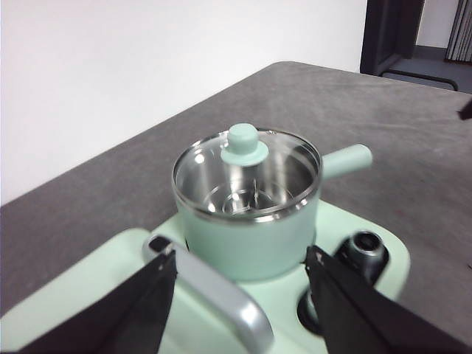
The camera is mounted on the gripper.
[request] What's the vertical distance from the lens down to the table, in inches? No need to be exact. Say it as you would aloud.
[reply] Fourteen inches.
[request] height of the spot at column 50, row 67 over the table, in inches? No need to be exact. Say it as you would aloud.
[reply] Seven inches.
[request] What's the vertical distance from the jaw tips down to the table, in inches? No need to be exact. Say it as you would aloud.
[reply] Ten inches.
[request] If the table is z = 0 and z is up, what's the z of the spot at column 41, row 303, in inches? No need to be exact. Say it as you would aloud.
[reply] Three inches.
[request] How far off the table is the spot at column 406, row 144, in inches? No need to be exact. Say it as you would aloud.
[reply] Zero inches.
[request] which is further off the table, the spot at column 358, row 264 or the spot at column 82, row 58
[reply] The spot at column 82, row 58.
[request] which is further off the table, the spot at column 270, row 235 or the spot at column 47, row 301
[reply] The spot at column 270, row 235.
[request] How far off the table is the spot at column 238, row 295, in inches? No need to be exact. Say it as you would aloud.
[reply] Five inches.
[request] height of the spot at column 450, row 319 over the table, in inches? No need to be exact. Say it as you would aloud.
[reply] Zero inches.
